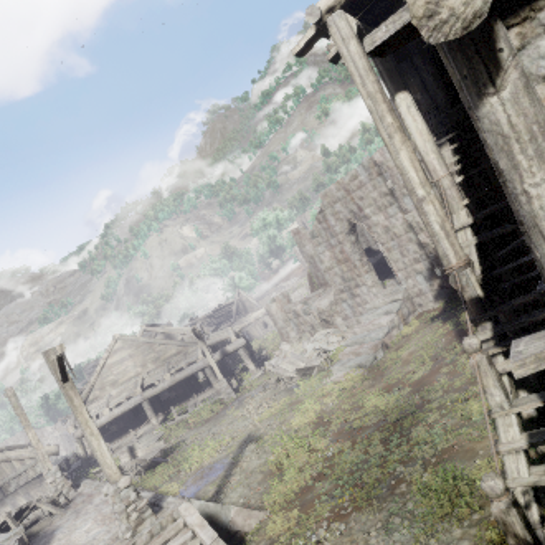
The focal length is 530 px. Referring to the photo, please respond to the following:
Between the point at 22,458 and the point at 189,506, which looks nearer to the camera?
the point at 189,506

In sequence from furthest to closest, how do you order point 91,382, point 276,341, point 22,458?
point 276,341, point 91,382, point 22,458

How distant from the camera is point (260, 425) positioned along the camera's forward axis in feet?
74.4

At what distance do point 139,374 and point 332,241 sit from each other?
1682cm

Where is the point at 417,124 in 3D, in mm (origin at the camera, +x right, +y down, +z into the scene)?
(3174, -3244, 11160)

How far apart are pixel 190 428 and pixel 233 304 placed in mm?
35442

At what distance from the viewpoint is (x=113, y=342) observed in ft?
117

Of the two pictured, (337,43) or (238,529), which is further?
(238,529)

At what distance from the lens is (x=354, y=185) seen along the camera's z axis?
80.6 ft

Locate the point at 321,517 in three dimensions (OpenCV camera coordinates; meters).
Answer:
(1.14, 5.46, 12.22)

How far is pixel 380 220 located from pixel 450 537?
16706mm

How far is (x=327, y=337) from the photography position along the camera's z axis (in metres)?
29.2

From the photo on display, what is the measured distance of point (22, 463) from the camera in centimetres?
2903

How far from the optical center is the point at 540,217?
3.85m

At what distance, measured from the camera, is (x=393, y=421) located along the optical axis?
14945 millimetres

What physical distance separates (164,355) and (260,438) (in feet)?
54.9

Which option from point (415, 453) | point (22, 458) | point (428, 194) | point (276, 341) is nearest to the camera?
point (428, 194)

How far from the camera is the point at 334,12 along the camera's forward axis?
30.5ft

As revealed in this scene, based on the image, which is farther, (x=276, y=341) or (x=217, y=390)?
(x=276, y=341)

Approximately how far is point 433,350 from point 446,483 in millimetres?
11014

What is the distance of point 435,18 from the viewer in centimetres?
338

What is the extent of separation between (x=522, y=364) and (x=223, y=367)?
114ft

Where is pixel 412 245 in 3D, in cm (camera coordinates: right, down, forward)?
(634, -128, 2341)
